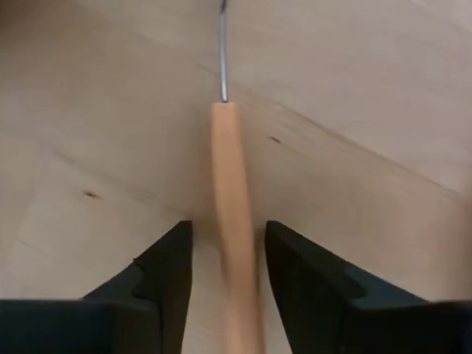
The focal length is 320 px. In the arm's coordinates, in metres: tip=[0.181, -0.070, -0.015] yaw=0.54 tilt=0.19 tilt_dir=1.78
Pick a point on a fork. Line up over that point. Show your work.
Fork: pixel (231, 206)
Where the gripper would land: (222, 235)
Error right in the picture: about 0.001 m
Error up in the picture: about 0.015 m
Picture right, in the arm's axes = (cos(yaw), sin(yaw)) = (cos(0.54), sin(0.54)) = (0.858, 0.514)
Picture up, in the arm's axes = (-sin(yaw), cos(yaw)) = (-0.514, 0.858)
Move = error right * picture right + error up * picture up = 0.001 * (0.858, 0.514) + 0.015 * (-0.514, 0.858) = (-0.007, 0.013) m
Goal = tip + move = (0.181, -0.070) + (-0.007, 0.013) = (0.174, -0.057) m
Distance to move = sqrt((-0.007)^2 + 0.013^2) = 0.015 m
Lined up to begin with (within 0.02 m)? 0.015 < 0.02, so yes
